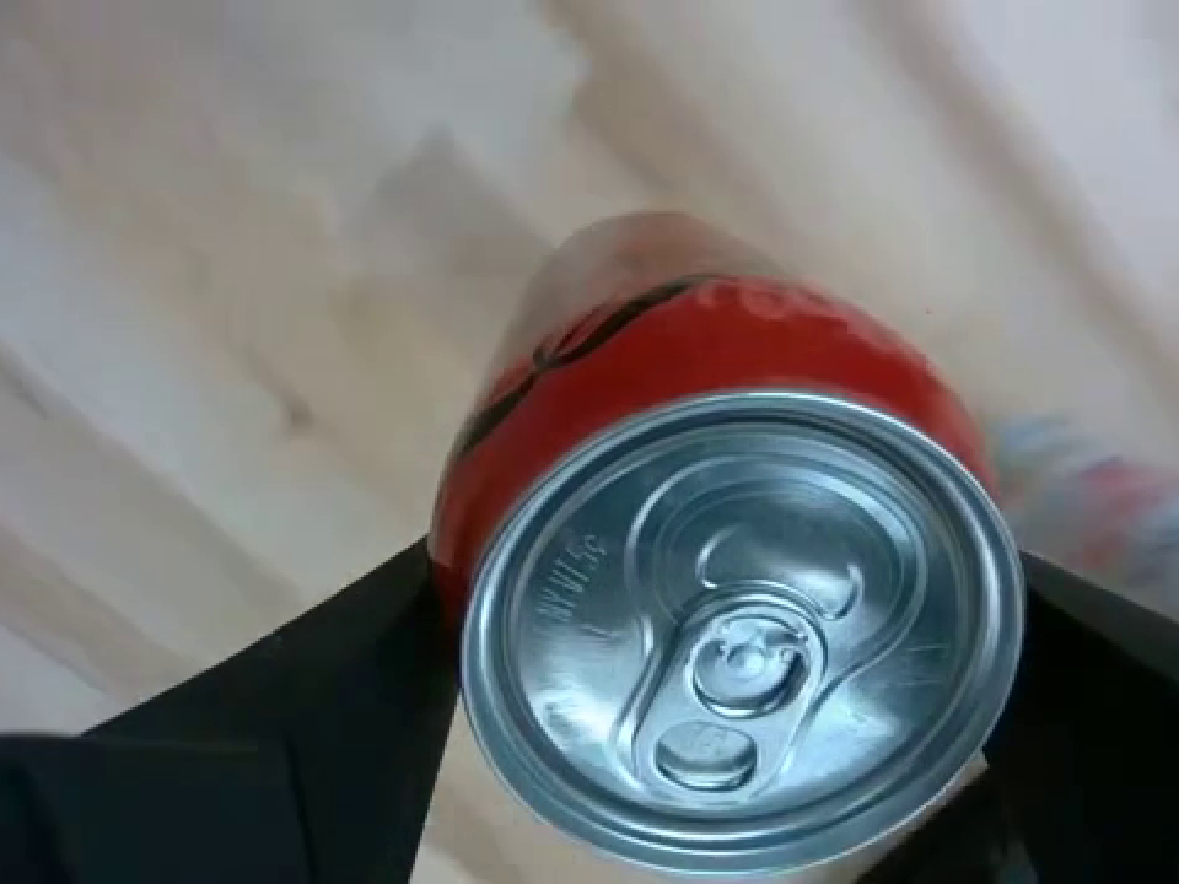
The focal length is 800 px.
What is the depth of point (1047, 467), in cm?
23.1
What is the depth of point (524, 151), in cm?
23.2
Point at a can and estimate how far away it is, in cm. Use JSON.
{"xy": [730, 573], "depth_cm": 8.0}
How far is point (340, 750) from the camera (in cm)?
6.8
